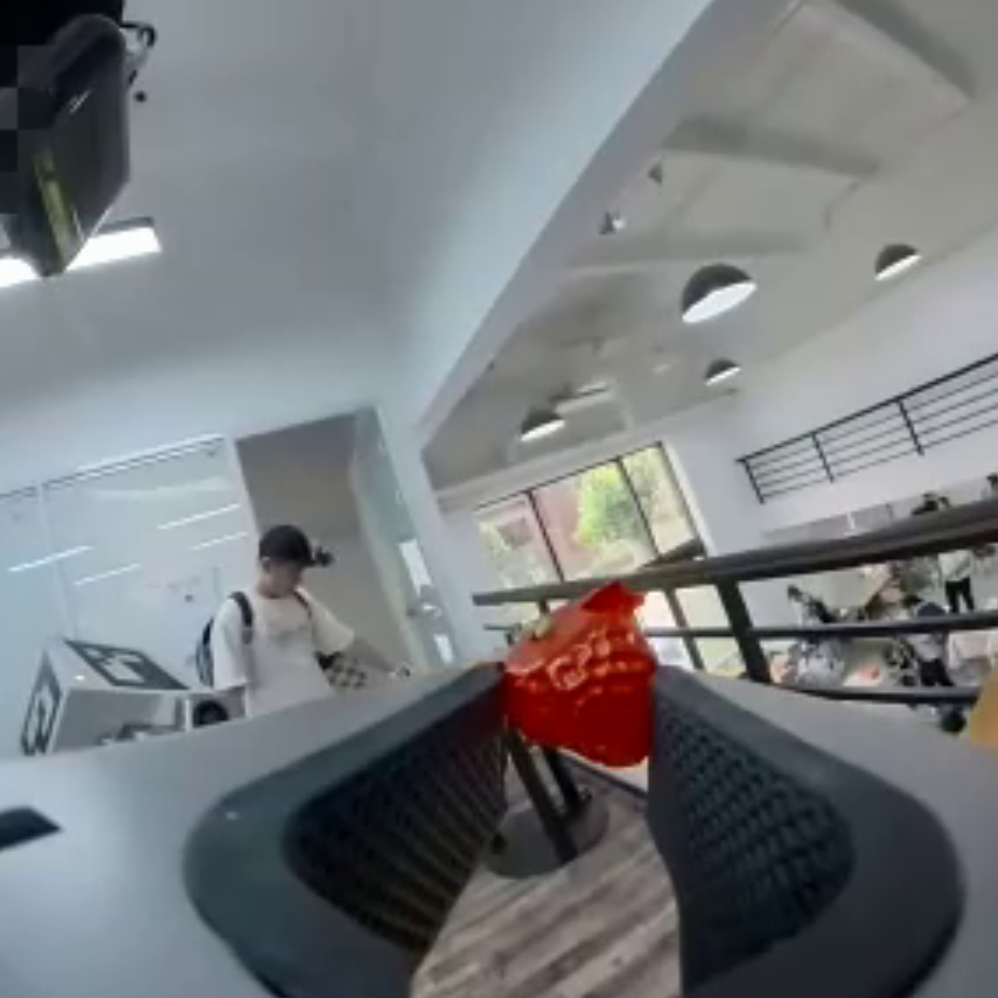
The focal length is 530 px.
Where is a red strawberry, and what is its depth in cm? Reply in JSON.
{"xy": [583, 677], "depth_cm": 9.2}
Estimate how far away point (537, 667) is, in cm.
9.4
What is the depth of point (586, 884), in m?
1.131
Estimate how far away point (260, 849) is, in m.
0.038
